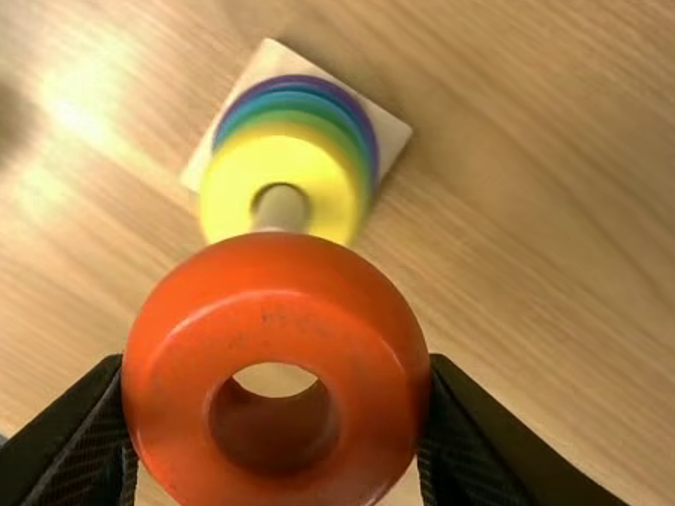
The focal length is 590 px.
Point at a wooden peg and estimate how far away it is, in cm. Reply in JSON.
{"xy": [279, 208], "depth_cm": 15.9}
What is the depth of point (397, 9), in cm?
29.1
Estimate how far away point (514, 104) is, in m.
0.295
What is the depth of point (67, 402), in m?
0.075
